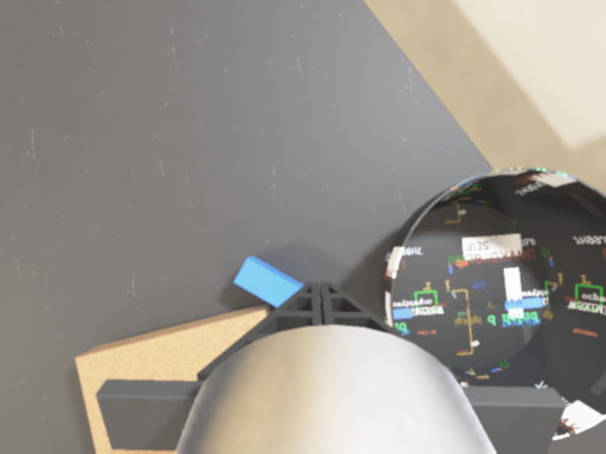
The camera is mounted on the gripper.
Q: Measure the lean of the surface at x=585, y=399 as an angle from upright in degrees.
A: 4°
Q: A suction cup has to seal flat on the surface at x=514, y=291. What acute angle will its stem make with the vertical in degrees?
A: 0°
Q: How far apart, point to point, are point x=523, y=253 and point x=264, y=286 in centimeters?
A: 22.8 centimeters
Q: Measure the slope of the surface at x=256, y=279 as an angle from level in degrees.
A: 0°
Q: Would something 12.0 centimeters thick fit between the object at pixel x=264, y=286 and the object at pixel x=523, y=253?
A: no
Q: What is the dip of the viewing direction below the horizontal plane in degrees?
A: 88°
